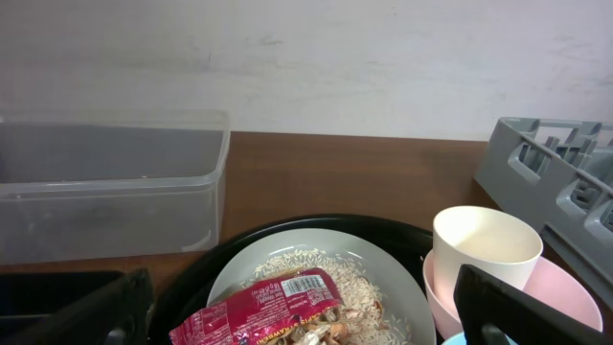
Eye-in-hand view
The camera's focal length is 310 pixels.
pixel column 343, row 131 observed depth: 627 mm
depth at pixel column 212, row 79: 565 mm
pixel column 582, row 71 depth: 579 mm
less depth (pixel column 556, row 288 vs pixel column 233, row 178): pixel column 556, row 288
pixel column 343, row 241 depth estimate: 332 mm
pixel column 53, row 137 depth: 400 mm
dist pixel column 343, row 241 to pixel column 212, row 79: 399 mm
